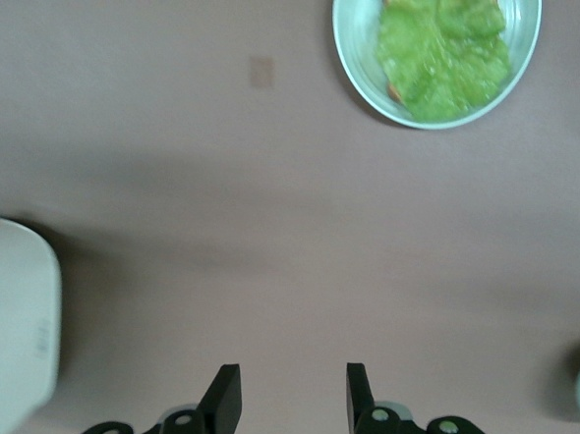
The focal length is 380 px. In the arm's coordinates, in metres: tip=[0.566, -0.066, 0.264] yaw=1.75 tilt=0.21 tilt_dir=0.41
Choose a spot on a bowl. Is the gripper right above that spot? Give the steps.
Bowl: at (355, 17)
Spot straight below the gripper: (295, 225)
Gap right in the image ≈ 0.064 m
Gap up in the image ≈ 0.206 m
Image right, in the arm's axes = (cos(yaw), sin(yaw)) = (cos(1.75), sin(1.75)) = (-0.178, 0.984)
Image up, in the arm's axes = (-sin(yaw), cos(yaw)) = (-0.984, -0.178)
Move = gap right × image right + gap up × image up = 0.064 × (-0.178, 0.984) + 0.206 × (-0.984, -0.178) = (-0.214, 0.026) m
Target = tip + move = (0.566, -0.066) + (-0.214, 0.026) = (0.352, -0.040) m
Distance to move = √((-0.214)² + 0.026²) = 0.216 m
Lined up (within 0.02 m)? 0.216 ≥ 0.02, so no
